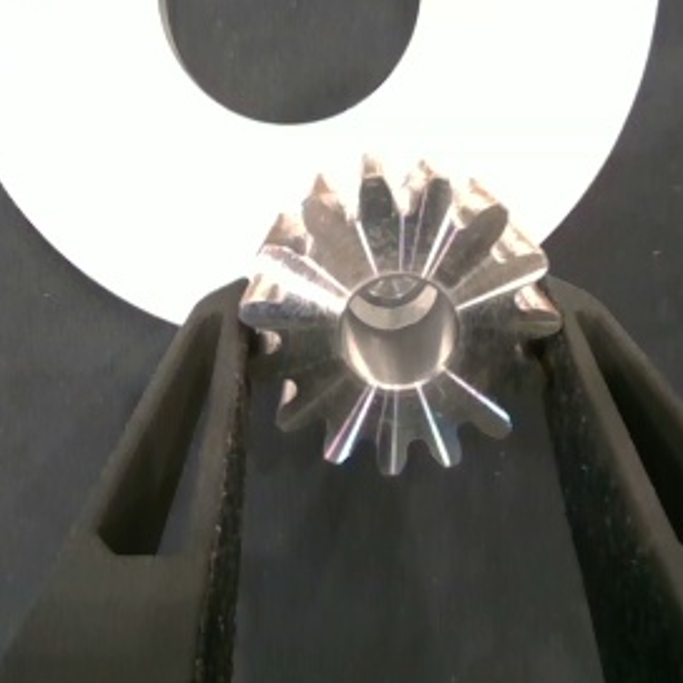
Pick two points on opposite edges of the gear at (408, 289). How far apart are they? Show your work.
Actual size ~ 4.0 cm
Edge pixels: (326, 459), (457, 190)
Apparent size = sqrt((457 - 326)**2 + (459 - 190)**2) = 299 px
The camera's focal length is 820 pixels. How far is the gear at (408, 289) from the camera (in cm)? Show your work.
Depth = focal length * actual size / apparent size = 820 * 4.0 / 299 = 11.0 cm
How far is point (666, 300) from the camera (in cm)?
16.6
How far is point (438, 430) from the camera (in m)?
0.110
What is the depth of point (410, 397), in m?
0.109
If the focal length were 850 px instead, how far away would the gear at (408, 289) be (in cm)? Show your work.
Depth = focal length * actual size / apparent size = 850 * 4.0 / 299 = 11.4 cm
